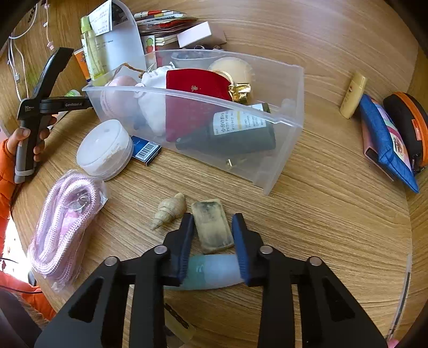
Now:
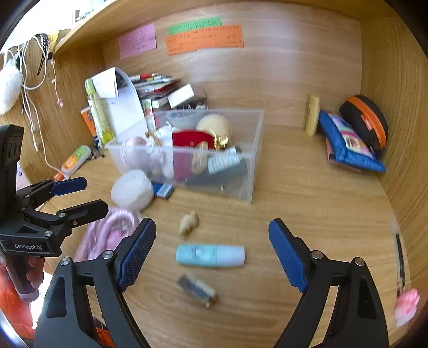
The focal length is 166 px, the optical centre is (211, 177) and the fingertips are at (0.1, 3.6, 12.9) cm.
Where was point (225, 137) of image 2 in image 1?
[247, 85]
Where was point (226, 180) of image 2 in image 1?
[238, 150]
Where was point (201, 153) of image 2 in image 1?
[207, 102]
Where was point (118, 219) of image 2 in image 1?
[77, 192]
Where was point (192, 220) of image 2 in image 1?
[175, 207]
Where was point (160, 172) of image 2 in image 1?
[147, 126]
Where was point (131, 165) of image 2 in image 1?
[112, 113]
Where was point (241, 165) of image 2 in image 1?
[267, 132]
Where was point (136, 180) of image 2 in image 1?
[109, 134]
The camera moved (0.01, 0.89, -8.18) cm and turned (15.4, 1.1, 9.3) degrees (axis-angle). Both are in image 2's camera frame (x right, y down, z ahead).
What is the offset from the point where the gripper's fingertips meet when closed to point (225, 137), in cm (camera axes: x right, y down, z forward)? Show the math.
Match in image 1: (247, 85)
Lens distortion: too large to triangulate
Depth ≈ 25.2 cm
Right of the camera ≈ 2.3 cm
Down from the camera ≈ -6.4 cm
Offset = (right, down, depth) - fingertips = (2.3, -6.4, 25.2) - (0.1, 3.6, 12.9) = (2.2, -10.0, 12.3) cm
Between the fingers? no
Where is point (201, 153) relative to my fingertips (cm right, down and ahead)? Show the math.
Match in image 1: (207, 102)
Lens distortion: small
Corrected for the turn = (207, 102) rotated by (-15.4, -1.1, -9.3) degrees = (197, 152)
Parallax in x = 197 - 201 = -4 px, too small to triangulate
Depth ≈ 18.9 cm
Right of the camera = (x - centre x) · depth / focal length = (201 - 211) · 18.9 / 166 = -1.1 cm
Down from the camera = (y - centre y) · depth / focal length = (153 - 177) · 18.9 / 166 = -2.7 cm
Offset = (right, down, depth) - fingertips = (-1.1, -2.7, 18.9) - (0.1, 3.6, 12.9) = (-1.2, -6.3, 6.0) cm
Between the fingers? no
